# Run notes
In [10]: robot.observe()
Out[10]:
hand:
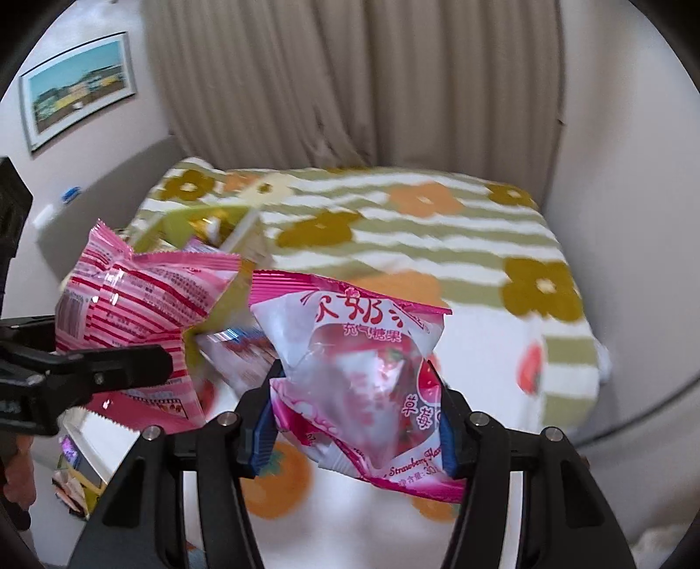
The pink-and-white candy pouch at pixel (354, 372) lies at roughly 3.1 in from the camera.
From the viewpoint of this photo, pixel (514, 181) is 43.9 in away.
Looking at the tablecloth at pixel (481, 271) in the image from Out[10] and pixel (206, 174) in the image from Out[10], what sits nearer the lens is the tablecloth at pixel (481, 271) in the image from Out[10].
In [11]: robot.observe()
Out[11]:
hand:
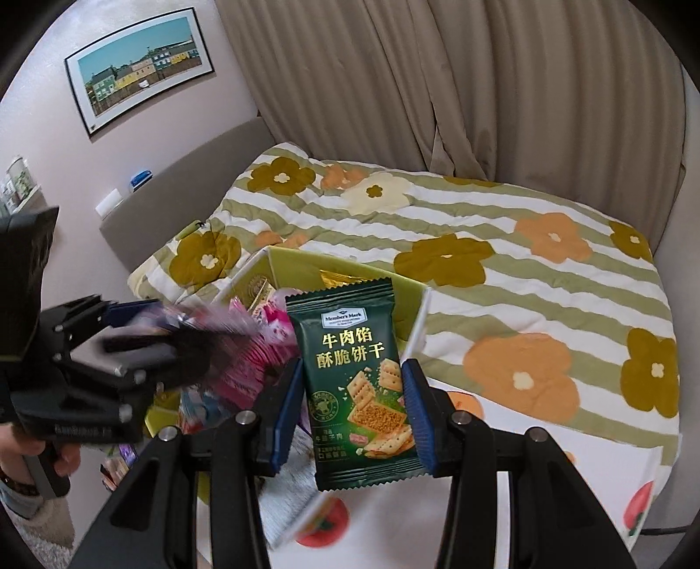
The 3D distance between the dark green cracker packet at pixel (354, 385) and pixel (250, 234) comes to 37.5 in.
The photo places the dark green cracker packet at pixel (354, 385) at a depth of 4.2 in.
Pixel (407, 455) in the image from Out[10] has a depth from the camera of 3.0 in.
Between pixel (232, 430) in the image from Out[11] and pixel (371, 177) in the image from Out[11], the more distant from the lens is pixel (371, 177) in the image from Out[11].
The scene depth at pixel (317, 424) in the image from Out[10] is 3.1 in.
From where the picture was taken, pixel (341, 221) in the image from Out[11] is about 38.2 in away.
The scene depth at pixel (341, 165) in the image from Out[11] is 50.2 in.
